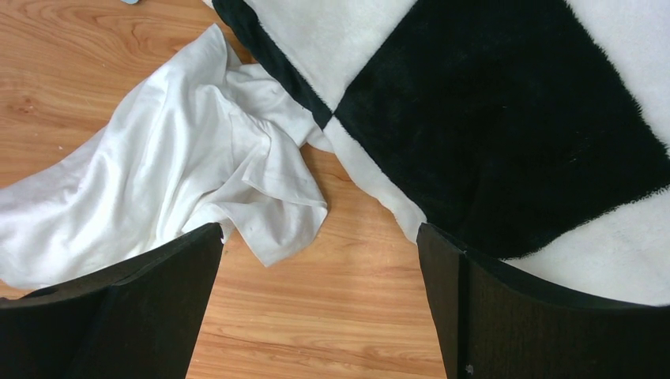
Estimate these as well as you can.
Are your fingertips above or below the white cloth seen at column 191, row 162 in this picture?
Below
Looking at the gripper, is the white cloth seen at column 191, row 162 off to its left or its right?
left
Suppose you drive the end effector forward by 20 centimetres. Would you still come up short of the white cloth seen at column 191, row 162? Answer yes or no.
No
